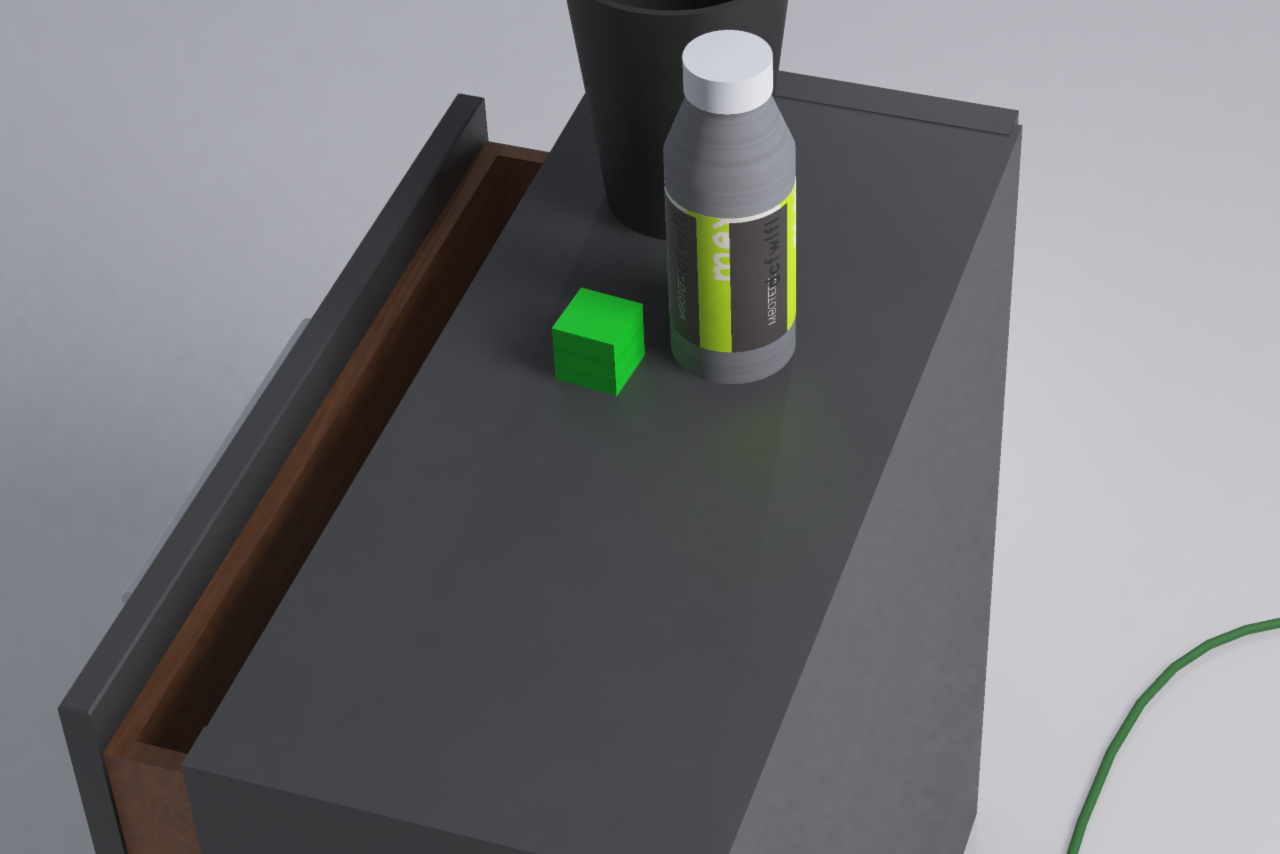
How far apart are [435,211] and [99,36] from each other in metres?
0.85

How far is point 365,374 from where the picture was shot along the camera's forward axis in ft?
3.56

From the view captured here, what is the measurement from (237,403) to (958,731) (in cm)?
54.8

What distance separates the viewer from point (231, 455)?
1.02 meters

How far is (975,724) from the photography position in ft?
4.36

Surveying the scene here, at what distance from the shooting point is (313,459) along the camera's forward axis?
1052 mm

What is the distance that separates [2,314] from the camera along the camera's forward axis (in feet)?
5.62

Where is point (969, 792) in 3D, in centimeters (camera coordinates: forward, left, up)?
(135.8, -15.8, -17.5)

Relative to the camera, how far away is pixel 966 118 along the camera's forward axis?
3.674 feet

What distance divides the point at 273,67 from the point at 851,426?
98.8 cm

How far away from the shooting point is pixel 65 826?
4.645 feet

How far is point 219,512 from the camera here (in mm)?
999

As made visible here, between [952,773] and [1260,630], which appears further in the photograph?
[1260,630]

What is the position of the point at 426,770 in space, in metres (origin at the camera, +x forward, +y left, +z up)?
(0.881, 0.066, -0.107)

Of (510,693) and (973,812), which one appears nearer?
(510,693)

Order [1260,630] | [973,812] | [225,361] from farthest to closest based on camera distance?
1. [225,361]
2. [1260,630]
3. [973,812]

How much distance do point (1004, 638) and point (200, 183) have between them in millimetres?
627
